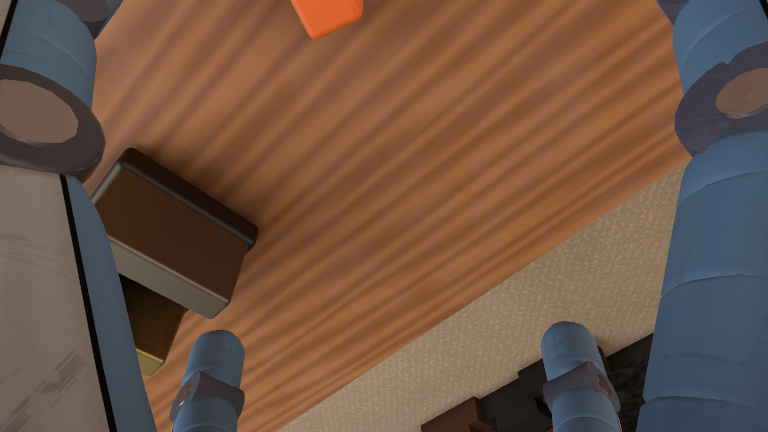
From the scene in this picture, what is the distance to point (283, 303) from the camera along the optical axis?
0.403 m

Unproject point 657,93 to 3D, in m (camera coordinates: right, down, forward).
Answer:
(0.163, -0.073, 0.296)

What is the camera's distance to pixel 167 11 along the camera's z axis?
26.5 cm

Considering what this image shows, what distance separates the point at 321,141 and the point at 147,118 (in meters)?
0.106

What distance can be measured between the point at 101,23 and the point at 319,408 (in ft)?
6.091

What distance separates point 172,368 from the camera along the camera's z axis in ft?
1.490

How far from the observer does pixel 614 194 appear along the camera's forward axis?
0.341 meters

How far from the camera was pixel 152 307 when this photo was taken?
34.4 cm

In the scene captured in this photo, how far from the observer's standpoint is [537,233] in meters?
0.361

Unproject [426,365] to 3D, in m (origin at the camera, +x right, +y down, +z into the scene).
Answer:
(0.140, 0.492, 1.637)

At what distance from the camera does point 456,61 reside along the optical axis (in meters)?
0.283

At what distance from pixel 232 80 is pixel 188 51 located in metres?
0.027

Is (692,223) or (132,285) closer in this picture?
(692,223)

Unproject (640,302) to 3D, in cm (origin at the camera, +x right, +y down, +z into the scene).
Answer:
(75.5, 25.5, 146.3)

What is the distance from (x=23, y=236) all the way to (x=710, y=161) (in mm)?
76

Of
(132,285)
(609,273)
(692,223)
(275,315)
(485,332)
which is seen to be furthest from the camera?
(485,332)

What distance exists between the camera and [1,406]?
0.042 meters

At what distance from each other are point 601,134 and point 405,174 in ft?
0.413

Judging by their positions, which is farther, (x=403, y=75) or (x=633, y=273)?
(x=633, y=273)

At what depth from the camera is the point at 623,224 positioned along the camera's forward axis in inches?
50.49

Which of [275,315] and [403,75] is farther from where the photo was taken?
[275,315]

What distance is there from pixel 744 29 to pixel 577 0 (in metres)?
0.224

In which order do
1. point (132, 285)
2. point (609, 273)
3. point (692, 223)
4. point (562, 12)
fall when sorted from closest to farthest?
point (692, 223), point (562, 12), point (132, 285), point (609, 273)
